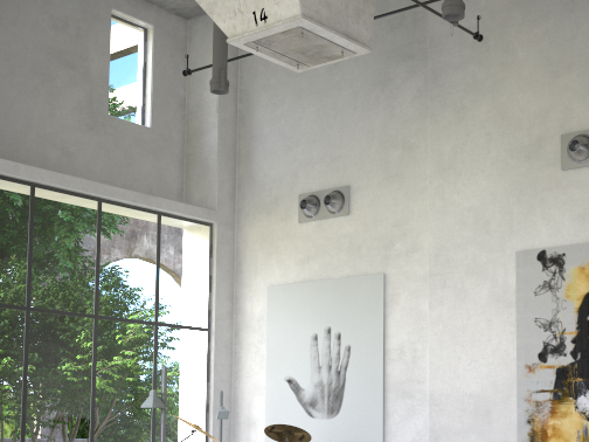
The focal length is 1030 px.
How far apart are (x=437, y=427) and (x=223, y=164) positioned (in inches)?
242

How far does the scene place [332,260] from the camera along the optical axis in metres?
15.8

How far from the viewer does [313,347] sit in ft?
51.6

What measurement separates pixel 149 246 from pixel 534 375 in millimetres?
33967

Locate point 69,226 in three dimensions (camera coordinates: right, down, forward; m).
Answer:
(-7.62, 0.23, 35.54)

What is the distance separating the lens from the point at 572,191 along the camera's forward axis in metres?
12.8

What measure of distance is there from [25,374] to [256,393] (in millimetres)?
3928

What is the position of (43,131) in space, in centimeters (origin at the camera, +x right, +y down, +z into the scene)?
(-370, -130, 1570)

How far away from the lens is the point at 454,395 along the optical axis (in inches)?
528

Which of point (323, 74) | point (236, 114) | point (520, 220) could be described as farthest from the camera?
point (236, 114)

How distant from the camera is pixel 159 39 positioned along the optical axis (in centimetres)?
1772

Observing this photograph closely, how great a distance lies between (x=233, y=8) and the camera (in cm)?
1162

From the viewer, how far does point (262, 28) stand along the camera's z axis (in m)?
11.3

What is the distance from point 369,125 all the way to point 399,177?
104cm

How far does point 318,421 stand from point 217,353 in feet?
7.24

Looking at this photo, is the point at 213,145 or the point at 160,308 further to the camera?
the point at 160,308

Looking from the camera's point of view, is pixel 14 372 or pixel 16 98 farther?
pixel 14 372

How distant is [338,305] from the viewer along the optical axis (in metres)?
15.5

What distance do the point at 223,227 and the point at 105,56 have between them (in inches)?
128

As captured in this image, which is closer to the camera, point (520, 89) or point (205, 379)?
point (520, 89)

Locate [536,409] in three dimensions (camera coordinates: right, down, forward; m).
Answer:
(3.03, 2.35, 12.54)

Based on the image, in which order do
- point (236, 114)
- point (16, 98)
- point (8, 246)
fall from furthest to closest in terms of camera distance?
point (8, 246) > point (236, 114) > point (16, 98)

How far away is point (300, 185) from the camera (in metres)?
16.5
